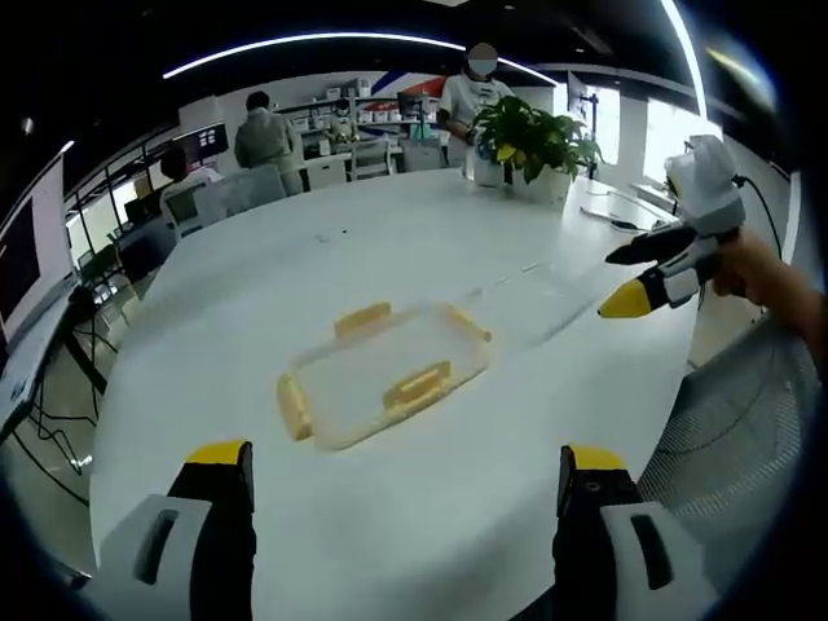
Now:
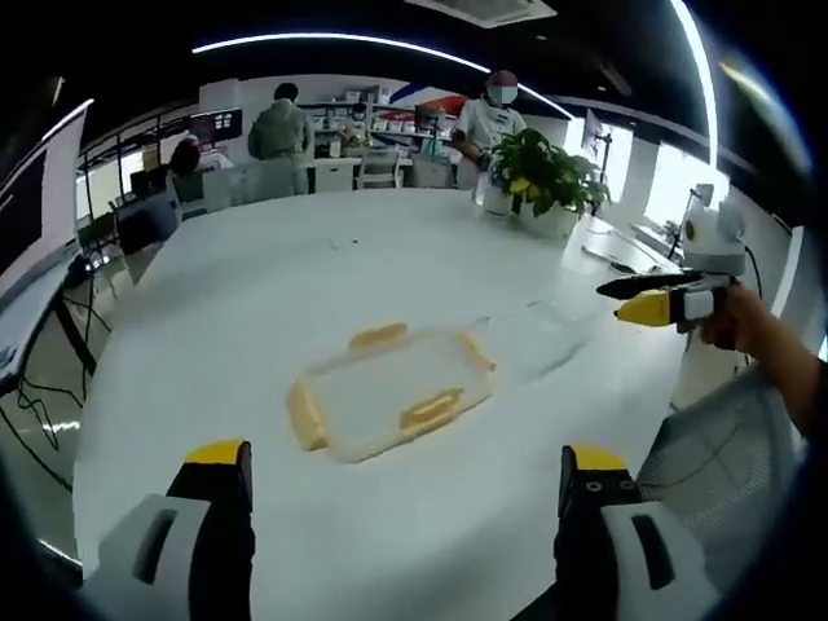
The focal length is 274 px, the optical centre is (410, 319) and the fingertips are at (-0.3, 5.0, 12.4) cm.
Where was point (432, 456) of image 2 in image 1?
[425, 436]
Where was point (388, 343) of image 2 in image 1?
[374, 325]
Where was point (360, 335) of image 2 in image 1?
[343, 319]
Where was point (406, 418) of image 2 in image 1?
[392, 397]
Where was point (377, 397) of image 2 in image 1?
[364, 380]
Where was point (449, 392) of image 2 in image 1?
[437, 366]
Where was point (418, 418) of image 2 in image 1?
[405, 396]
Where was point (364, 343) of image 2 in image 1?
[349, 327]
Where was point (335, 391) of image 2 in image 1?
[320, 379]
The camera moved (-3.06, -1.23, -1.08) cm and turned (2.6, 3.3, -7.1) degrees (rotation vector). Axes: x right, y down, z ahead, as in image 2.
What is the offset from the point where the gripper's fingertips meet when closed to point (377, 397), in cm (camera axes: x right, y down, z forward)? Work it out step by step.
Match in image 1: (364, 380)
Lens distortion: small
Without the rotation = (364, 380) rotated by (-2.6, -3.3, 7.1) degrees = (339, 387)
Disparity in x = 339 - 377 = -38 px
Pixels from centre = 339 - 410 = -71 px
Depth = (focal length · move right - pixels from centre · move ahead) / disparity = (274 · (-3.06) - (-71) · (-1.08)) / (-38) = (-838.44 - 76.68) / (-38) = -915.12 / (-38) = 24.1 cm
Right of the camera ≈ -3.0 cm
Down from the camera ≈ 7.1 cm
From the fingertips = (right, down, depth) - fingertips = (-3.0, 7.1, 24.1) - (-0.3, 5.0, 12.4) = (-2.7, 2.1, 11.7) cm
Would closing now pinch that exact spot? no
